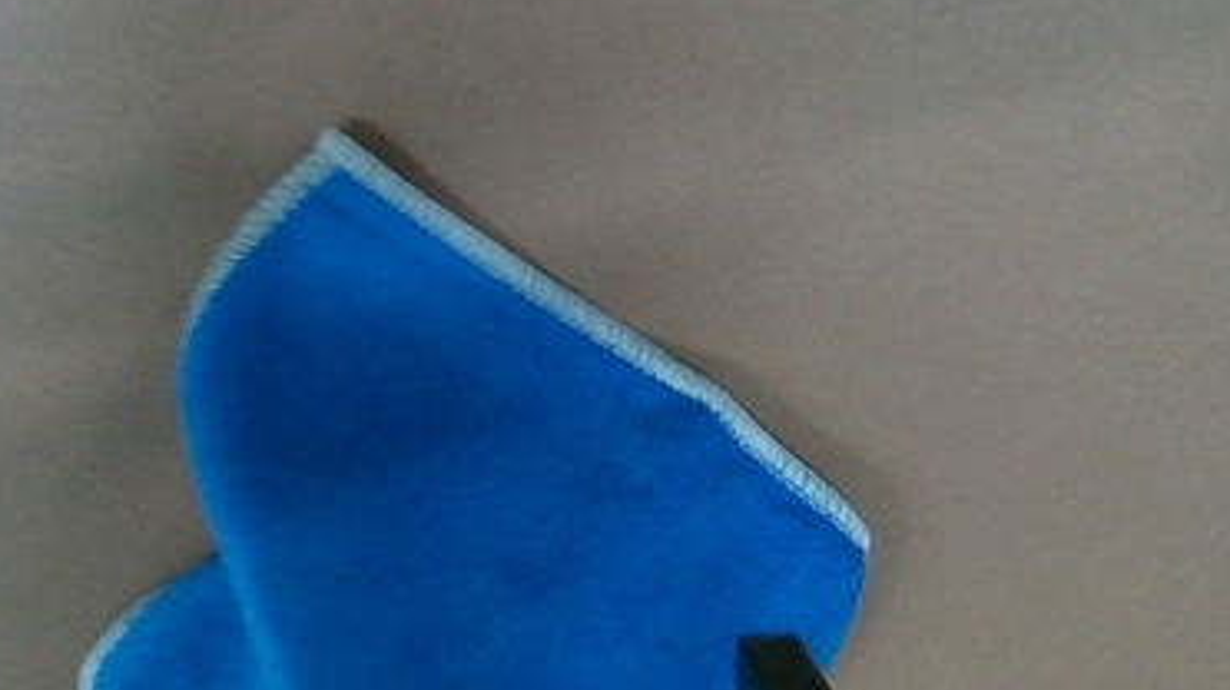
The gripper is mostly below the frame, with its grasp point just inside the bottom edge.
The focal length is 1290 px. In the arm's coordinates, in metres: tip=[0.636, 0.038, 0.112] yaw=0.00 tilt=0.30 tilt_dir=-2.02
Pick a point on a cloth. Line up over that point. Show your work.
Cloth: at (475, 552)
Going straight down, the gripper lands at: (465, 263)
Offset right in the image ≈ 0.005 m
Offset up in the image ≈ -0.049 m
Image right, in the arm's axes = (cos(yaw), sin(yaw)) = (cos(0.00), sin(0.00)) = (1.000, 0.000)
Image up, in the arm's axes = (-sin(yaw), cos(yaw)) = (0.000, 1.000)
Move = offset right × image right + offset up × image up = 0.005 × (1.000, 0.000) + (-0.049) × (0.000, 1.000) = (0.005, -0.049) m
New position = tip + move = (0.636, 0.038) + (0.005, -0.049) = (0.641, -0.011) m
Distance to move = √(0.005² + (-0.049)²) = 0.049 m
Lined up already (within 0.02 m)? 0.049 ≥ 0.02, so no
